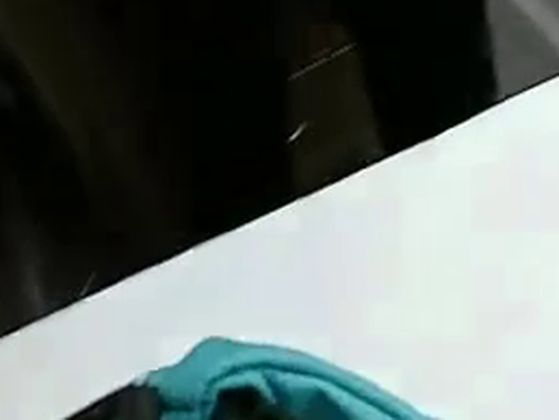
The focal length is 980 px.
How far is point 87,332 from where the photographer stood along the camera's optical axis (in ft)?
1.909

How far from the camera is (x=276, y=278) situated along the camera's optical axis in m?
0.565

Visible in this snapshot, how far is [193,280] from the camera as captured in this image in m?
0.584

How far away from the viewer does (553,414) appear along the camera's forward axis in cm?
45.4

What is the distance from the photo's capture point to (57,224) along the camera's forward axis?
6.517ft

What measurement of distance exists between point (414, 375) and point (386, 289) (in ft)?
0.197

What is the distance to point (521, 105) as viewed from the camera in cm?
59.9

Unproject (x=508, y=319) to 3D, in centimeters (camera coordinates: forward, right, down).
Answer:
(49.7, 11.5, 5.5)

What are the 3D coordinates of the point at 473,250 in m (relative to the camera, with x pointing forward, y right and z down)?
(0.534, 0.104, 0.022)

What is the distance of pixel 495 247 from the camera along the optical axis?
53.0cm

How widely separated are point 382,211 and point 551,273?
0.354 ft

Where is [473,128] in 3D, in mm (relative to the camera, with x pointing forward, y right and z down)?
(598, 116, -48)

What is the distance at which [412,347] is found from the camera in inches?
19.77

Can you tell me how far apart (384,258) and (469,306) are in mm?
60

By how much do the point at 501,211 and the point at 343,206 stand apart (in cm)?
9.3

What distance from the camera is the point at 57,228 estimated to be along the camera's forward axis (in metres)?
1.976
